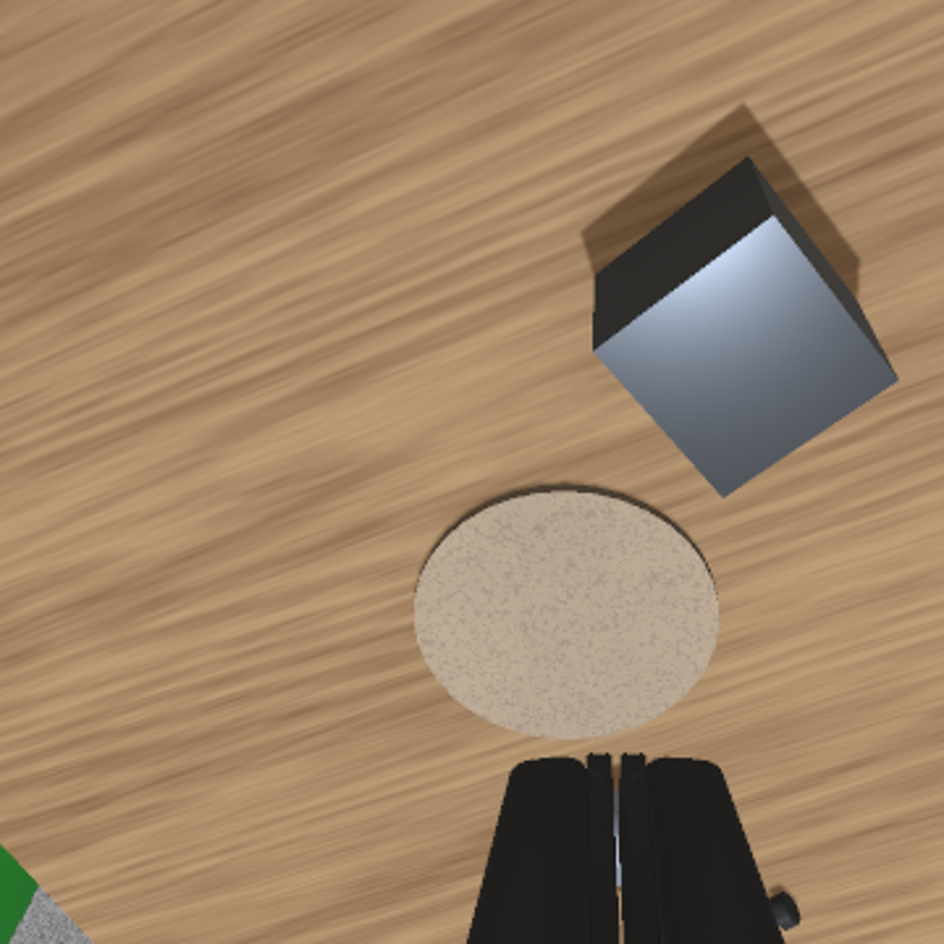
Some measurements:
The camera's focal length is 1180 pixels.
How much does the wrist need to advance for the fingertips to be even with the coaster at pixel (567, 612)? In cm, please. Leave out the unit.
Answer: 19.4
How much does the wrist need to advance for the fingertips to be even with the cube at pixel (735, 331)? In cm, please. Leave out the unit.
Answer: 15.4
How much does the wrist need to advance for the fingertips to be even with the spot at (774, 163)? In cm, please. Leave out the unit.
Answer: 20.1
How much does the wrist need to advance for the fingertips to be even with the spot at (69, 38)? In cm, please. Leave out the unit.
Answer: 20.6
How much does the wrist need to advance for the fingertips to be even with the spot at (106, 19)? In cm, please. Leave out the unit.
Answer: 20.5
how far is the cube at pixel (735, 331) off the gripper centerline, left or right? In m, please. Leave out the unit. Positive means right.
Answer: 0.031
